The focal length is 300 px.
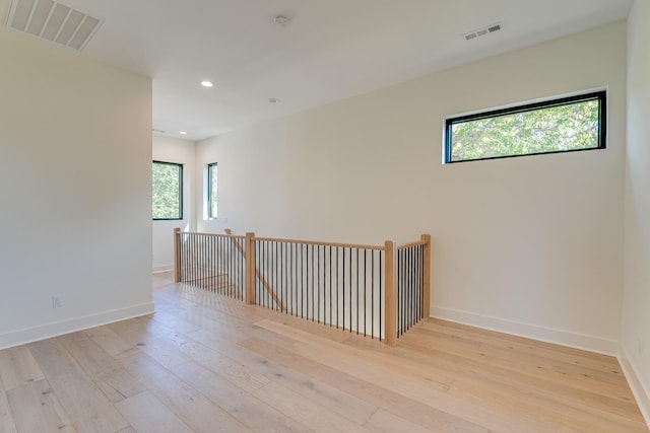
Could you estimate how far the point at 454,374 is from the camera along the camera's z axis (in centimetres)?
234

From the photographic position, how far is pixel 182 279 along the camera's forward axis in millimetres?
5391

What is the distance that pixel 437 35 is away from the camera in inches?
112

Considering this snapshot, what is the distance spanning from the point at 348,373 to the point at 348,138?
3153 millimetres

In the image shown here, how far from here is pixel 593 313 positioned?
2721mm

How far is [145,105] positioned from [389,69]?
9.66ft

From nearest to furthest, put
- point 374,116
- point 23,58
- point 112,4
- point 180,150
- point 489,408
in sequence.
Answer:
point 489,408 → point 112,4 → point 23,58 → point 374,116 → point 180,150

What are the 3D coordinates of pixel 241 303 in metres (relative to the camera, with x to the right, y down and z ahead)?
(-1.14, 1.19, 4.12)

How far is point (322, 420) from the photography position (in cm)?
181

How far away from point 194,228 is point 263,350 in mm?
5131

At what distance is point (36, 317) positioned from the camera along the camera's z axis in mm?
2955

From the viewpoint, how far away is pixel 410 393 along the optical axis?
2.08m

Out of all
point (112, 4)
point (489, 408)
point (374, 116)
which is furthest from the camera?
point (374, 116)

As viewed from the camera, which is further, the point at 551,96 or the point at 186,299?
the point at 186,299

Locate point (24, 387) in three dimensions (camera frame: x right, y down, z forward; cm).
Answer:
(-213, 122, 215)

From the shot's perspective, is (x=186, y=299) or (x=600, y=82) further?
(x=186, y=299)

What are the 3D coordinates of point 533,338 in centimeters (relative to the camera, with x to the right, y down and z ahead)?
(204, 119, 297)

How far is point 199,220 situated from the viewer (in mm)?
7066

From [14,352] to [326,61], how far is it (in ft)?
13.3

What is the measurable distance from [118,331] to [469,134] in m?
4.38

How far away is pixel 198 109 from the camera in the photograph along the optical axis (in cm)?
484

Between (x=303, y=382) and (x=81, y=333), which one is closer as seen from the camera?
(x=303, y=382)

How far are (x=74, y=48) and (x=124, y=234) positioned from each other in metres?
1.98
